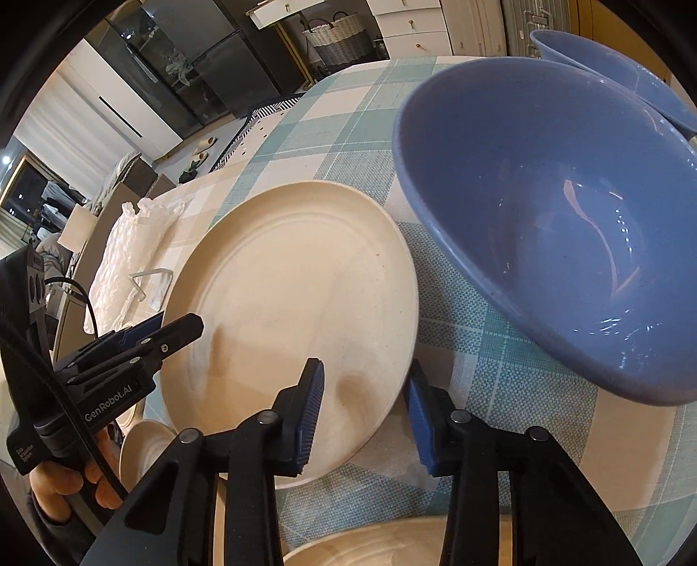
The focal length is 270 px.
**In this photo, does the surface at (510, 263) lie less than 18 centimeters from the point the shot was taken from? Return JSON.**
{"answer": true}

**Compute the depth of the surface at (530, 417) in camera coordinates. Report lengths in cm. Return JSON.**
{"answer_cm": 10.1}

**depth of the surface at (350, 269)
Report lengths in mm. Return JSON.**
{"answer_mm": 155}

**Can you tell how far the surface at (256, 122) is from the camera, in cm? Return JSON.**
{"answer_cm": 149.0}

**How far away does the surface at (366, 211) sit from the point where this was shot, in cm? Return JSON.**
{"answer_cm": 15.1}

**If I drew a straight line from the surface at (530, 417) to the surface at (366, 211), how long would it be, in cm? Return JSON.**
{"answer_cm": 14.4}

